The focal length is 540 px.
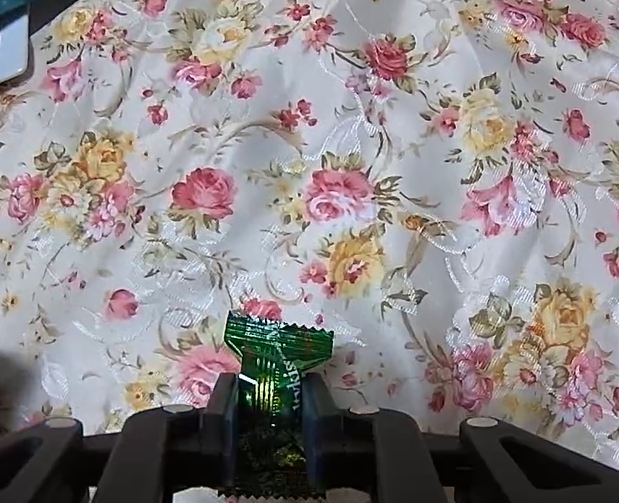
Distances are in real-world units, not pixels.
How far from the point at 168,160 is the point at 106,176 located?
3.1 cm

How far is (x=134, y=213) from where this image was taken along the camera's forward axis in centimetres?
21.8

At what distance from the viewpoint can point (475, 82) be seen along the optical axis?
0.223m

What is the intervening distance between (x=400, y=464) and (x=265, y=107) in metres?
0.180

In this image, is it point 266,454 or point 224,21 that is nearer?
point 266,454

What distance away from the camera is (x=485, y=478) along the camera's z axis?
0.074 meters

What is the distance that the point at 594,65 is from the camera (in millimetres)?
220

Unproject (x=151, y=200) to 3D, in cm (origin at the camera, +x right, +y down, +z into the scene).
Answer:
(-6.5, -2.1, 21.7)

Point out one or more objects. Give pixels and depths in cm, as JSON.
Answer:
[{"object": "green foil candy", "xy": [274, 380], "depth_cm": 13.6}]

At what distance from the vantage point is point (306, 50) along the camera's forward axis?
0.229m

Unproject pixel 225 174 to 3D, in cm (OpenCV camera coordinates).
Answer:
(-3.4, -3.1, 21.5)

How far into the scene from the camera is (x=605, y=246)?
0.197 meters

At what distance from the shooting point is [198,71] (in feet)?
0.790

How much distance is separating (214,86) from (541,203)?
150 millimetres

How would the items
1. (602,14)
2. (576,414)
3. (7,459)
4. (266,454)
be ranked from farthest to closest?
(602,14)
(576,414)
(266,454)
(7,459)

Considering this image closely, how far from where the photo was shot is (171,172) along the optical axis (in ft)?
0.722

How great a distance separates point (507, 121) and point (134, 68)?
0.173 meters
